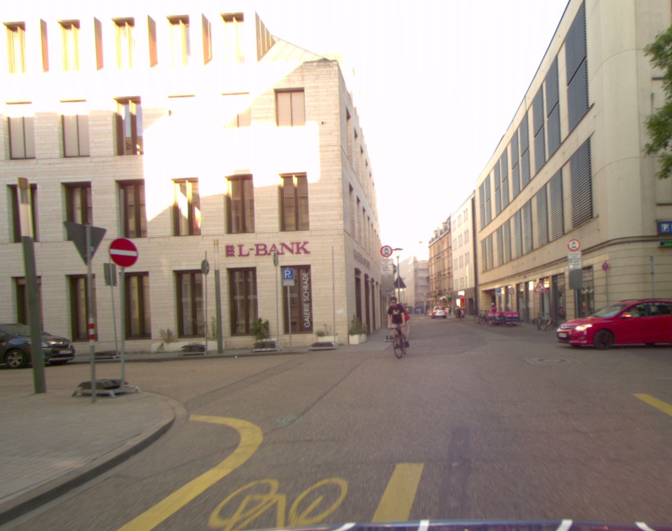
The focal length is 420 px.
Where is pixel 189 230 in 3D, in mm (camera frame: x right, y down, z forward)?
(-6160, -1454, 20807)

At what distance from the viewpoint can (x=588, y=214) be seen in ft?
63.1

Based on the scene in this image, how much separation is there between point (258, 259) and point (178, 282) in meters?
3.84

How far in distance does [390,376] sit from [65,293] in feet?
57.6

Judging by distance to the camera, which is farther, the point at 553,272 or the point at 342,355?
the point at 553,272

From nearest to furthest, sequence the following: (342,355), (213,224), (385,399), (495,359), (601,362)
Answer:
(385,399) < (601,362) < (495,359) < (342,355) < (213,224)

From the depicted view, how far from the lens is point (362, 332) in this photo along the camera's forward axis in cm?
1862

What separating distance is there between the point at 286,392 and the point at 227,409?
1330 mm

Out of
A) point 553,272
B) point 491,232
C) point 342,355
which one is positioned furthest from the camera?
point 491,232

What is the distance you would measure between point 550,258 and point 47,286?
27.1 metres

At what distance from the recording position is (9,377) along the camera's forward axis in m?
14.9

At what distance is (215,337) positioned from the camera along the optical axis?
771 inches

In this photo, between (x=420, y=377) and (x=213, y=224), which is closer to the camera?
(x=420, y=377)

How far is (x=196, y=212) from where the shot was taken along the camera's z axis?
2292 centimetres

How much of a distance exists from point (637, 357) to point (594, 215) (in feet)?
40.0

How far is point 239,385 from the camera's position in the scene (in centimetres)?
1006

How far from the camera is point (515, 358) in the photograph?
9.71m

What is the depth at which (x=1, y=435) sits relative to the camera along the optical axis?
22.1 ft

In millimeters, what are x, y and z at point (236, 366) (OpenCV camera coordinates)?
(-2907, 3146, 13670)

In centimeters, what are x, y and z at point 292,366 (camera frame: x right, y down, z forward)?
(-116, 297, 1259)

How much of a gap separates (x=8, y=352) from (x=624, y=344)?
20.3 metres

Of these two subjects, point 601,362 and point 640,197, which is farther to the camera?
point 640,197

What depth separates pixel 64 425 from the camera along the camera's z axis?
7.26 metres
